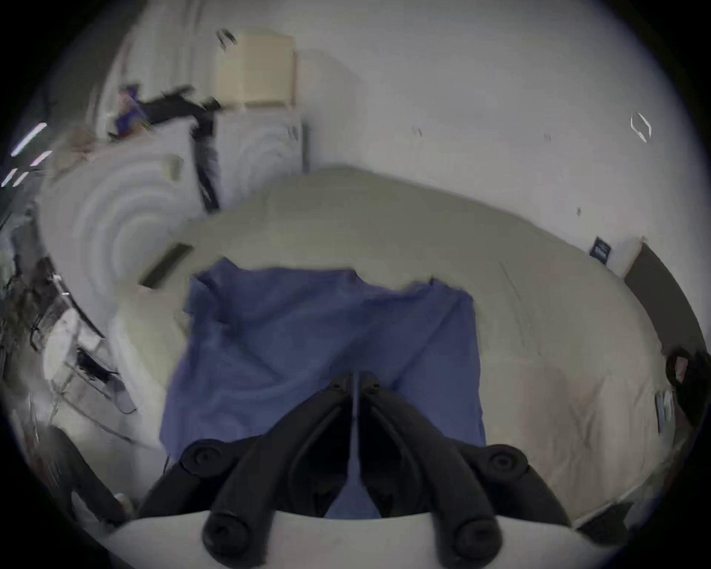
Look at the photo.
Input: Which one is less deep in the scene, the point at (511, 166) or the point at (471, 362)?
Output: The point at (471, 362)
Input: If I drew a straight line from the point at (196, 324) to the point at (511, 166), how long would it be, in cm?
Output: 123.8 centimeters
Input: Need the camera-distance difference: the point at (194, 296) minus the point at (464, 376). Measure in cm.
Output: 4.2 centimeters
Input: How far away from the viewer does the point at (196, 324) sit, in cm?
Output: 23.3 centimeters
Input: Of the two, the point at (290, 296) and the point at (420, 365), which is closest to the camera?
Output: The point at (420, 365)
